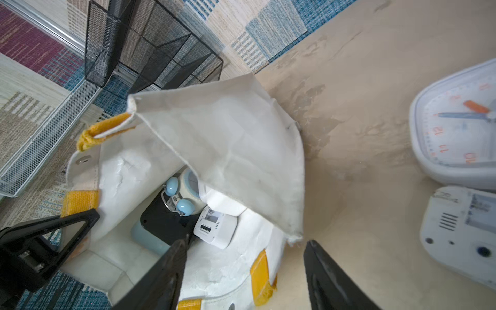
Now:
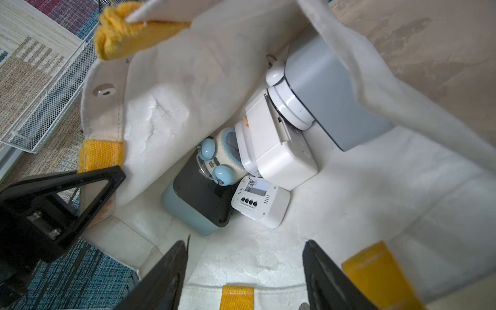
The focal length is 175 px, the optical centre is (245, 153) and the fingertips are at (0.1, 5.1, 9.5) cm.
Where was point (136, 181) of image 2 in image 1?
[108, 220]
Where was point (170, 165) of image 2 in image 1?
[137, 204]
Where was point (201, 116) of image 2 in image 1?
[162, 163]
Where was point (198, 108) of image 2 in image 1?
[158, 159]
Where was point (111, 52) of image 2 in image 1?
[85, 149]
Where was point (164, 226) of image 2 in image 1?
[133, 255]
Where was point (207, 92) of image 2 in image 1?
[165, 146]
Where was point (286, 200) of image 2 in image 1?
[234, 225]
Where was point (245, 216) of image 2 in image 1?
[204, 240]
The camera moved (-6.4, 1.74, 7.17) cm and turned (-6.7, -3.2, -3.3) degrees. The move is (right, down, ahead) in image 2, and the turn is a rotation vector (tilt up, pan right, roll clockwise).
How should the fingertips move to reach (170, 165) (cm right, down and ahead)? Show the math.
Same point in image 1: (137, 204)
Lens distortion: small
Without the rotation = (137, 204) rotated by (6.7, 3.2, 3.3) degrees = (150, 176)
Parallax in x = 150 - 170 = -20 px
Pixels from centre = 150 - 245 = -95 px
Depth = (focal length × move right - pixels from centre × move ahead) / parallax = (175 × (-6.4) - (-95) × 7.17) / (-20) = (-1120 - (-681.15)) / (-20) = -438.85 / (-20) = 21.9 cm
Right of the camera = (x - centre x) × depth / focal length = (170 - 245) × 21.9 / 175 = -9.4 cm
Down from the camera = (y - centre y) × depth / focal length = (165 - 153) × 21.9 / 175 = 1.5 cm
From the fingertips = (right, down, depth) - fingertips = (-9.4, 1.5, 21.9) - (0.1, 5.1, 9.5) = (-9.5, -3.6, 12.4) cm
Between the fingers? no
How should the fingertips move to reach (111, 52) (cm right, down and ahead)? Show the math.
Same point in image 1: (85, 149)
Lens distortion: small
Without the rotation = (85, 149) rotated by (6.7, 3.2, 3.3) degrees = (101, 120)
Parallax in y = 120 - 52 = 68 px
Pixels from centre = 120 - 153 = -33 px
Depth = (focal length × move down - pixels from centre × move ahead) / parallax = (175 × 1.74 - (-33) × 7.17) / 68 = (304.5 - (-236.61)) / 68 = 541.11 / 68 = 8.0 cm
Right of the camera ≈ -6.1 cm
Down from the camera ≈ -4.3 cm
From the fingertips = (right, down, depth) - fingertips = (-6.1, -4.3, 8.0) - (0.1, 5.1, 9.5) = (-6.2, -9.4, -1.5) cm
Between the fingers? no
